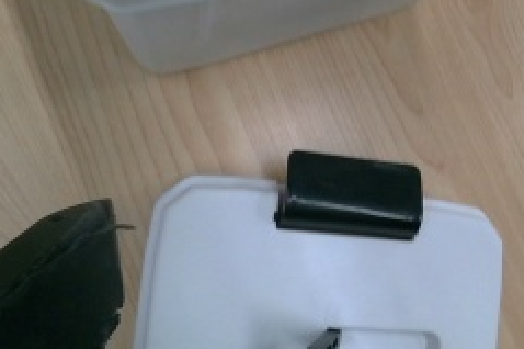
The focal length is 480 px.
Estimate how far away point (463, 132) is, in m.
0.270
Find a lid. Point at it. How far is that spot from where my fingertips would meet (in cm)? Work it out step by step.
Where the fingertips would meet: at (341, 218), depth: about 11.2 cm
Lid: at (279, 312), depth: about 22.0 cm
Forward = object depth - fingertip depth = 22.0 - 11.2 = 10.8 cm
Right of the fingertips: about -2.0 cm
Down from the fingertips: about 5.0 cm
Distance = sqrt(forward^2 + right^2 + down^2) = sqrt(10.8^2 + (-2.0)^2 + 5.0^2) = 12.1 cm
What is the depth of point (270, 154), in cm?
24.7
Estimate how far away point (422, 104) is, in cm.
26.5
